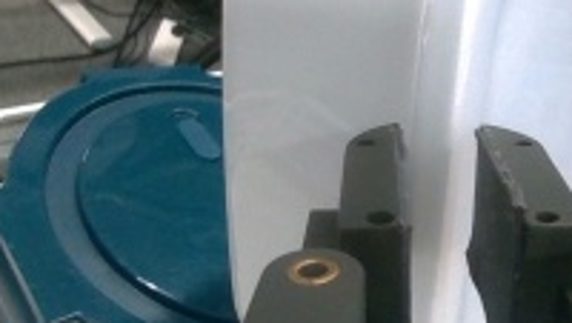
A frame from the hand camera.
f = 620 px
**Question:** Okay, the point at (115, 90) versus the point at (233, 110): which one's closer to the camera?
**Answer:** The point at (233, 110) is in front.

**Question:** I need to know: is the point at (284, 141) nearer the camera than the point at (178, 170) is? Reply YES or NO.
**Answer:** YES.

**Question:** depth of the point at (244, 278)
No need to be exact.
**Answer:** That's 7 inches.

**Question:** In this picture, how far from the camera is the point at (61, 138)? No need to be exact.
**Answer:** Approximately 9 inches.

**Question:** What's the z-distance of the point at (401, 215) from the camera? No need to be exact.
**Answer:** Its depth is about 3 inches.

